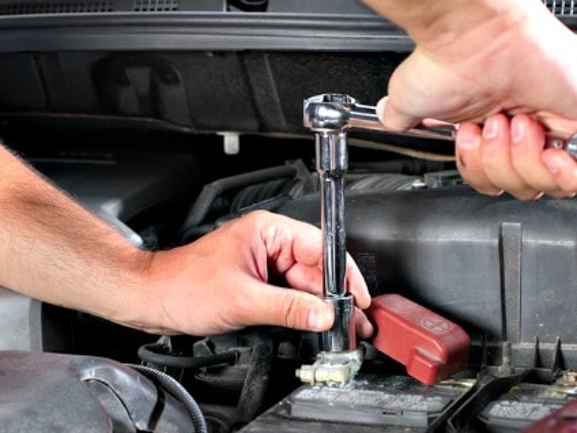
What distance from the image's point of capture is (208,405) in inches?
47.6

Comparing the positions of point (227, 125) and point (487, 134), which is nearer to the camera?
point (487, 134)

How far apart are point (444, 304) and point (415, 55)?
1.26 feet

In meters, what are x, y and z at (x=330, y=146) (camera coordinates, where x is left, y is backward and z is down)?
(-0.04, -1.09, -0.06)

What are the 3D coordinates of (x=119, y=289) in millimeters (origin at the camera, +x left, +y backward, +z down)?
(174, -1295, 75)

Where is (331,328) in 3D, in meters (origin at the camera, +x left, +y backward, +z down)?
(-0.04, -1.12, 0.10)

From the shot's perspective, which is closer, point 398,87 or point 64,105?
point 398,87

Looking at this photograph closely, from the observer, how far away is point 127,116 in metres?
1.66

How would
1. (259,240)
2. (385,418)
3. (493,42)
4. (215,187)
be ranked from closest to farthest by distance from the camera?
(493,42)
(385,418)
(259,240)
(215,187)

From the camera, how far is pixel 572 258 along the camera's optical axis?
115 centimetres

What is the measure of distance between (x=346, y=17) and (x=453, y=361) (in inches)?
17.7

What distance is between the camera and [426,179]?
1.40 m

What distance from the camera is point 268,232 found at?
1.23m

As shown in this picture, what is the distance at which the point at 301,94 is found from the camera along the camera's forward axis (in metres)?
1.50

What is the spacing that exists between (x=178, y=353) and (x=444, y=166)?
1.57ft

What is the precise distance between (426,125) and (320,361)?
24 cm

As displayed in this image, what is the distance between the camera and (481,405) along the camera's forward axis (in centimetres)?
105

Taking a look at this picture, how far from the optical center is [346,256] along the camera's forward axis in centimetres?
112

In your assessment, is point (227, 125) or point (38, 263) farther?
point (227, 125)

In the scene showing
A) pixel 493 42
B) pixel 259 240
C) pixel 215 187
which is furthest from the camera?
pixel 215 187

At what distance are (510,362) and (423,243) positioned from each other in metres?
0.14

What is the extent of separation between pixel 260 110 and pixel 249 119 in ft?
0.08

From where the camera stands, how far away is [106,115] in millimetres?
1675
